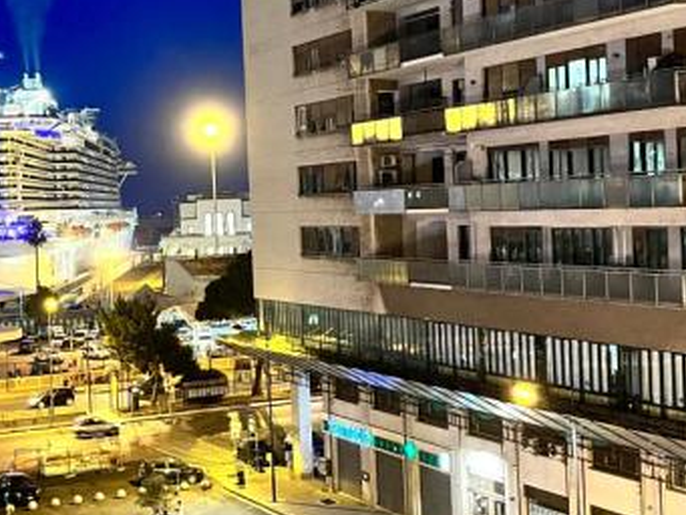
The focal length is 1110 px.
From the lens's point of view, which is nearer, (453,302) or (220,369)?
(453,302)

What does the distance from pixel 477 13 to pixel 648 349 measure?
11.6m

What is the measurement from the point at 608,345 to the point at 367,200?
11.3m

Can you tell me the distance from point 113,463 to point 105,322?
1653 centimetres

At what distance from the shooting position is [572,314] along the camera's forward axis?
99.3 ft

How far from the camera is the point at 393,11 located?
38.8 meters

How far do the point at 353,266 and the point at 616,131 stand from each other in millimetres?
13910

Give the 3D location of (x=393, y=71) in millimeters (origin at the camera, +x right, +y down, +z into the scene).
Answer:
(1704, -6337, 37765)

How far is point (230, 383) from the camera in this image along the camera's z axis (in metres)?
69.7

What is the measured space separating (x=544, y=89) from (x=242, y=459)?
2336cm

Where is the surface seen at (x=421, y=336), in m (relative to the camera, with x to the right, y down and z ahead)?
(2.63, 2.67, 37.85)

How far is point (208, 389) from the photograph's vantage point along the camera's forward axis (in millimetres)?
63331

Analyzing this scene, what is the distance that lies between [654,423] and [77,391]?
151 ft

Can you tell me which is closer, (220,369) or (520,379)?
(520,379)

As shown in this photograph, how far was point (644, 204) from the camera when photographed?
27679 mm

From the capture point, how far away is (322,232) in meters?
42.2

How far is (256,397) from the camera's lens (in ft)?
212

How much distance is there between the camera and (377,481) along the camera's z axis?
4048cm

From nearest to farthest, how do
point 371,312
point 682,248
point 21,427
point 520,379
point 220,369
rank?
point 682,248 < point 520,379 < point 371,312 < point 21,427 < point 220,369

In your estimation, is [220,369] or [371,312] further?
[220,369]

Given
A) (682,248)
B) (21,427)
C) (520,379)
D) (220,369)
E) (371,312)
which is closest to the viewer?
(682,248)

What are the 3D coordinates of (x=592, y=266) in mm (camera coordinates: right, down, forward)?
(6378, 221, 29028)

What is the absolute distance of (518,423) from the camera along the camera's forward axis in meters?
32.8
